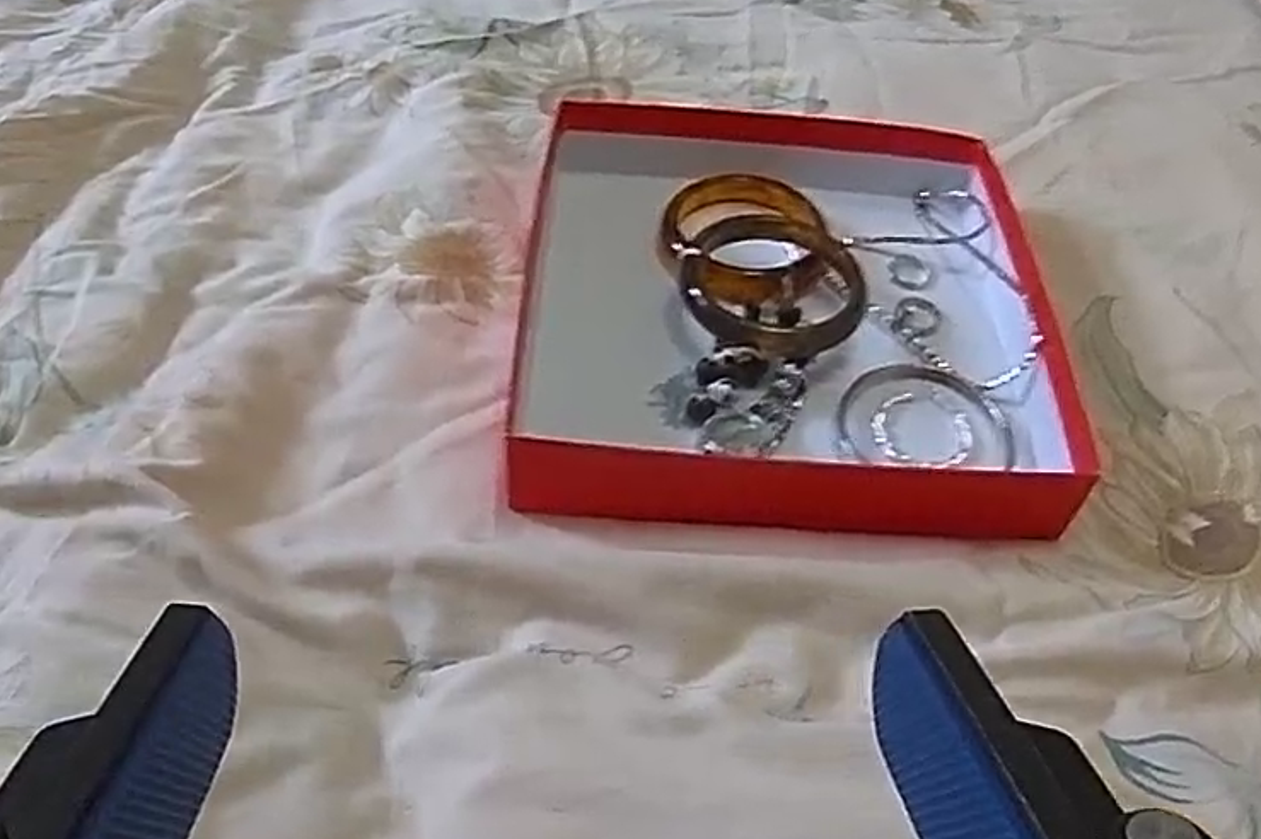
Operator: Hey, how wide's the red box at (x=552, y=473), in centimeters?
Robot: 21.8 centimeters
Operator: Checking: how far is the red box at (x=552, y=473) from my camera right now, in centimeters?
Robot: 34.0 centimeters
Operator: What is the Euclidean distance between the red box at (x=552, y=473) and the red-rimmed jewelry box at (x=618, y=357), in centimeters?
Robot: 8.1 centimeters
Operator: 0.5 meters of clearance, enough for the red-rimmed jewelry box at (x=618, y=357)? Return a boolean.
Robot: true
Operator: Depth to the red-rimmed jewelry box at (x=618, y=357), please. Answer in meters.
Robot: 0.407 meters
